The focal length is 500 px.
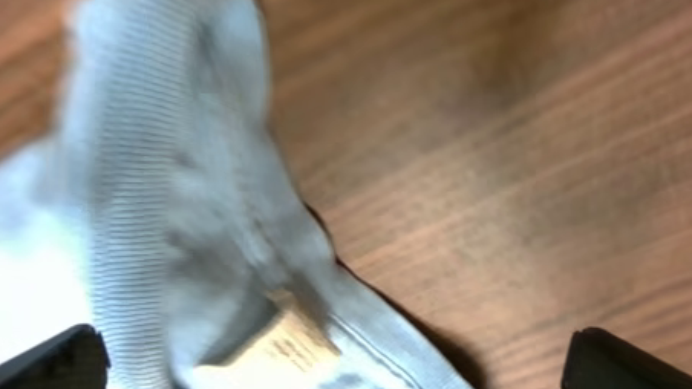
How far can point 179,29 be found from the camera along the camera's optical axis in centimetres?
12.0

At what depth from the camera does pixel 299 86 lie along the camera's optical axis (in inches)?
5.22

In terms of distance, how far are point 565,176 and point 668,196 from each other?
3.1 centimetres

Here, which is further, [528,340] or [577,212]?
[528,340]

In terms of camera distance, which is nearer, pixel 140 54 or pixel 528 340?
pixel 140 54

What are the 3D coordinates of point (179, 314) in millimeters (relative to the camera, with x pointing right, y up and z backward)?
(-50, -36, -149)

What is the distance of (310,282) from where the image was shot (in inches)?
6.32

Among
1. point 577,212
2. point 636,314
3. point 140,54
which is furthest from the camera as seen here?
point 636,314

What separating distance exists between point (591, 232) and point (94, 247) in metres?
0.144

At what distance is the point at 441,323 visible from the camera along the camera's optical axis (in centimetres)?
17.6

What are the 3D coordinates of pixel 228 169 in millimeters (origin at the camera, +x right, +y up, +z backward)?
(-33, 7, -141)

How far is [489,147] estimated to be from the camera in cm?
13.9

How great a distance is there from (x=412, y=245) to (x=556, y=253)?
4.5 cm

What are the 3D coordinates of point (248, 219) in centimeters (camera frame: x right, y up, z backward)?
(-2.9, -0.7, -14.8)

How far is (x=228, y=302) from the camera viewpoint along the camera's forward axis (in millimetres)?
154

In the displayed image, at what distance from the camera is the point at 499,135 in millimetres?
137

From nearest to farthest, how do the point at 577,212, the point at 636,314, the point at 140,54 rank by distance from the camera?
the point at 140,54 → the point at 577,212 → the point at 636,314

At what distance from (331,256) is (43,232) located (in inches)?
3.49

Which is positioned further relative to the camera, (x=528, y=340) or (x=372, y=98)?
(x=528, y=340)

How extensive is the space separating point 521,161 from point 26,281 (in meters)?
0.158

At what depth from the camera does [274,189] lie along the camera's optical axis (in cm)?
14.8

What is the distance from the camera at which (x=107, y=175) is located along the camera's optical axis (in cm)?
13.0

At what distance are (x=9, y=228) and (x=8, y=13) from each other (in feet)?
0.218
